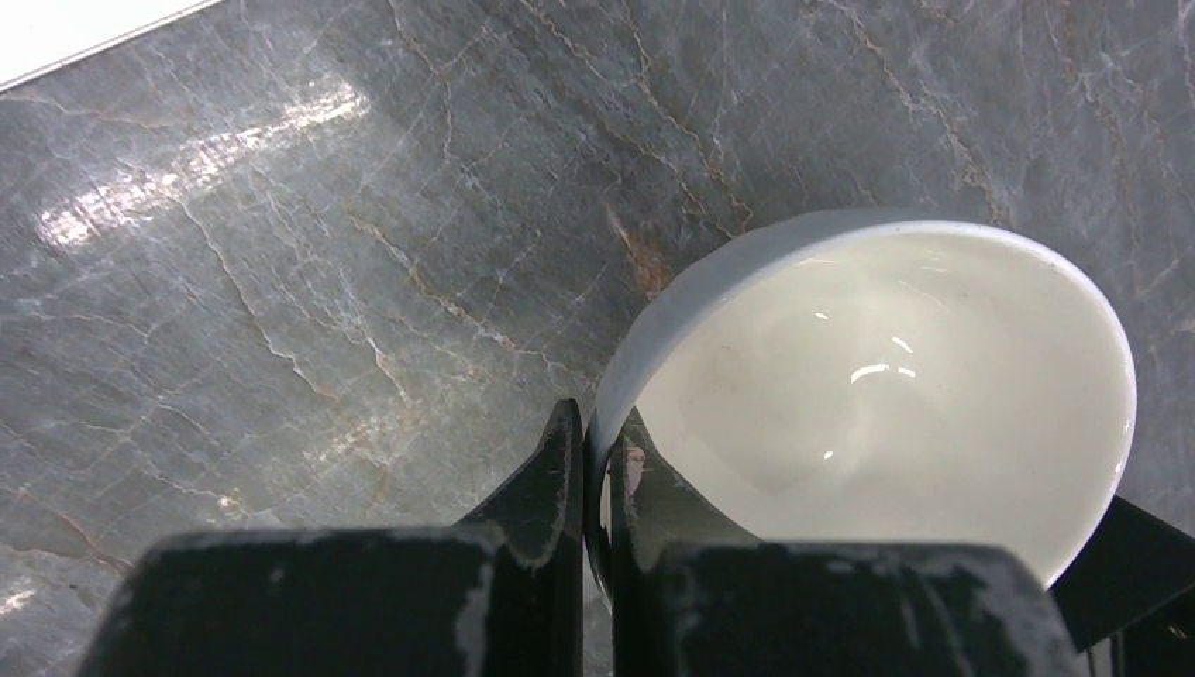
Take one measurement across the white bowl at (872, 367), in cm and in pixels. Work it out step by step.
Real size ≈ 11.1 cm
Opposite edges: (624, 340), (1133, 424)
Size in pixels = √((1133 - 624)² + (424 - 340)²) = 516 px
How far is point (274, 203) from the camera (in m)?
0.155
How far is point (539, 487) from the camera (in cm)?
9.2
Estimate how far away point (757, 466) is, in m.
0.174
